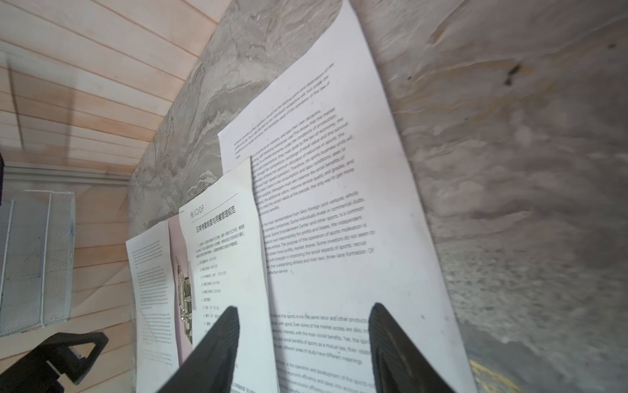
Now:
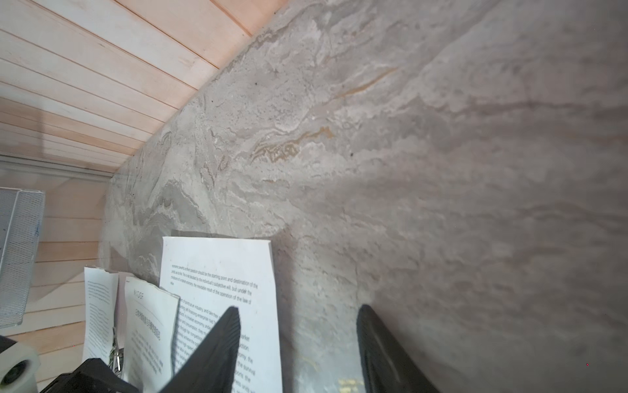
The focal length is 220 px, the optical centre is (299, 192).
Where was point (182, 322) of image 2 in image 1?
[256, 179]
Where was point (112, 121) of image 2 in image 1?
[138, 91]
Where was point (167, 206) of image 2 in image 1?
[213, 119]
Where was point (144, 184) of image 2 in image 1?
[180, 132]
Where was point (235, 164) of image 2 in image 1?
[285, 11]
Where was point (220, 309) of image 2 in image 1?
[298, 122]
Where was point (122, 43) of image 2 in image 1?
out of view
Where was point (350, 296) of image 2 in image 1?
out of view
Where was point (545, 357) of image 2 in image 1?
out of view
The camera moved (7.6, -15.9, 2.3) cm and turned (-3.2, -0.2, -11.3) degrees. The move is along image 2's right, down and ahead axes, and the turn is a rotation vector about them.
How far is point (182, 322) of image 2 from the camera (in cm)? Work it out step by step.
In image 1: (256, 179)
Lens distortion: small, but non-square pixels can throw off triangulation
Depth ≈ 22.0 cm
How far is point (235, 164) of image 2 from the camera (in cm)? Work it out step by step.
In image 1: (285, 11)
Lens distortion: small, but non-square pixels can throw off triangulation
Depth ≈ 18.8 cm
